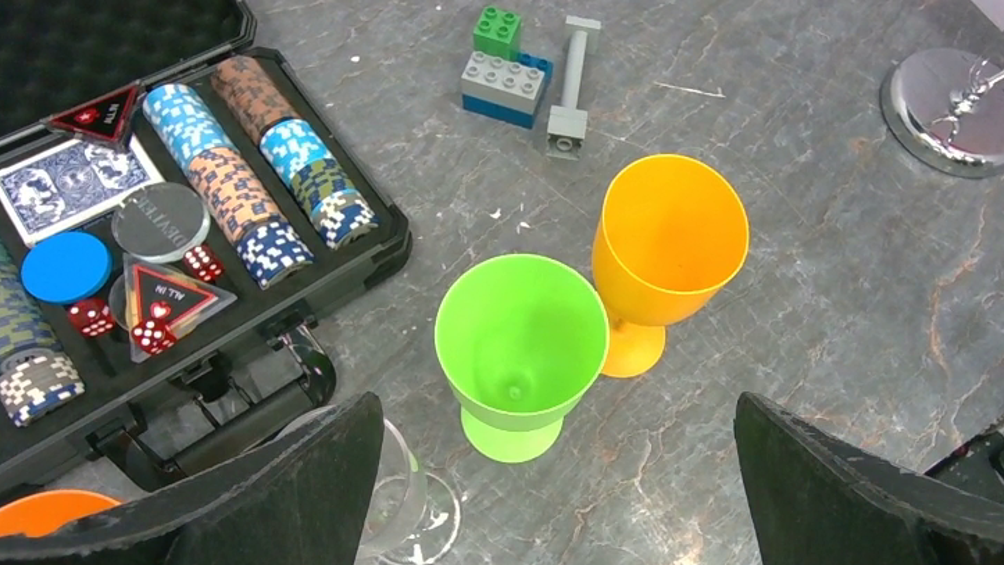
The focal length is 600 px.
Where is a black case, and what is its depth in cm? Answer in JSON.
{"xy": [59, 49], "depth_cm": 42.4}
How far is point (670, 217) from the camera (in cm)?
36.9
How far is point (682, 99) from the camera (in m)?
0.563
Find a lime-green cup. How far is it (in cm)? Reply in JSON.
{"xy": [521, 333], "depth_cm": 36.2}
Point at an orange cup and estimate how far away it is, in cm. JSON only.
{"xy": [671, 232], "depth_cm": 37.7}
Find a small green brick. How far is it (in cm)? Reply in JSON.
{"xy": [496, 31], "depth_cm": 49.2}
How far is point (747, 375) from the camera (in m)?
0.472
